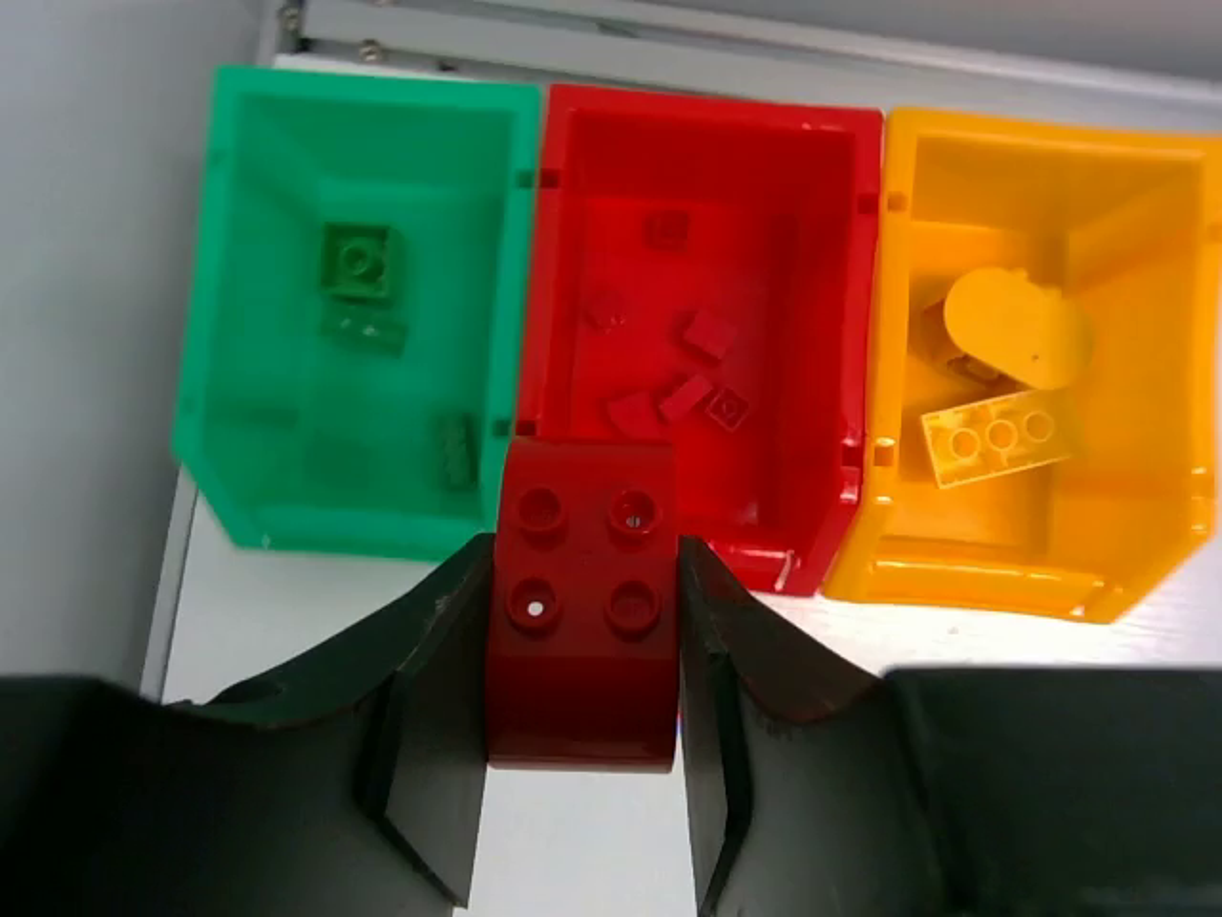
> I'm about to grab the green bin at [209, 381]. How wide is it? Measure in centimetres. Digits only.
11.9
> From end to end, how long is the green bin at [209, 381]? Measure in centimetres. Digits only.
17.9
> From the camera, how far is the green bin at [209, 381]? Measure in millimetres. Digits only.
264
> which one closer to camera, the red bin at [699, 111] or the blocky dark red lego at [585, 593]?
blocky dark red lego
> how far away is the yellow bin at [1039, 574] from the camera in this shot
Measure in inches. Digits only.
11.2
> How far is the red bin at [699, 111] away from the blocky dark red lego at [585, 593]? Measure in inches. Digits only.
7.9
